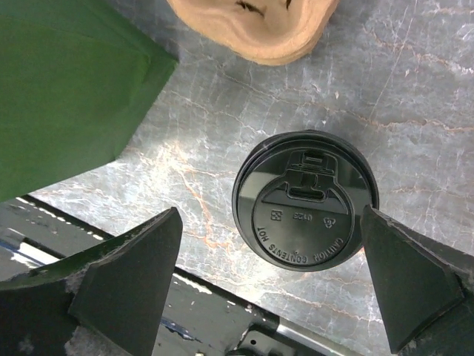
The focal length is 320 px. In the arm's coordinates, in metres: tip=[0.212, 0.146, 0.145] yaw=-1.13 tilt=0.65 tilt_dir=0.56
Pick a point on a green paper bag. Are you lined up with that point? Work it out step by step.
Green paper bag: at (67, 72)
Spot straight below the gripper: (276, 193)
Offset right in the picture ≈ -0.104 m
Offset up in the picture ≈ 0.066 m
Picture right, in the arm's axes = (cos(yaw), sin(yaw)) = (cos(-1.13), sin(-1.13)) = (0.427, -0.904)
Picture up, in the arm's axes = (-sin(yaw), cos(yaw)) = (0.904, 0.427)
Move = offset right × picture right + offset up × picture up = -0.104 × (0.427, -0.904) + 0.066 × (0.904, 0.427) = (0.015, 0.122) m
Target = tip + move = (0.212, 0.146) + (0.015, 0.122) = (0.227, 0.268) m
Length of the move = √(0.015² + 0.122²) = 0.123 m
Lined up (within 0.02 m)? 0.123 ≥ 0.02, so no
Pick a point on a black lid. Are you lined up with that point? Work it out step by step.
Black lid: at (304, 185)
Spot straight below the gripper: (276, 193)
Offset right in the picture ≈ 0.016 m
Offset up in the picture ≈ 0.005 m
Picture right, in the arm's axes = (cos(yaw), sin(yaw)) = (cos(-1.13), sin(-1.13)) = (0.427, -0.904)
Picture up, in the arm's axes = (-sin(yaw), cos(yaw)) = (0.904, 0.427)
Move = offset right × picture right + offset up × picture up = 0.016 × (0.427, -0.904) + 0.005 × (0.904, 0.427) = (0.011, -0.012) m
Target = tip + move = (0.212, 0.146) + (0.011, -0.012) = (0.223, 0.134) m
Length of the move = √(0.011² + (-0.012)²) = 0.016 m
Lined up (within 0.02 m)? 0.016 < 0.02, so yes
